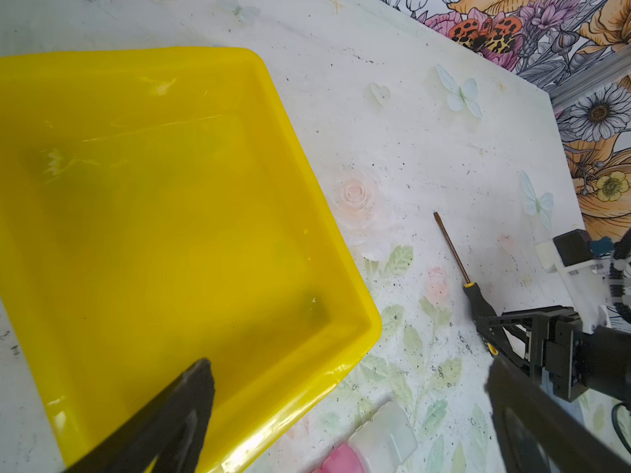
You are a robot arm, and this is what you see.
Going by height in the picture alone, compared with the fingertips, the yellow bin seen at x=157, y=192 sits higher.
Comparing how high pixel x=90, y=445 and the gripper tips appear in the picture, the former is lower.
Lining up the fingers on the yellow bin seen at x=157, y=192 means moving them 0.157 m to the left and 0.002 m up.
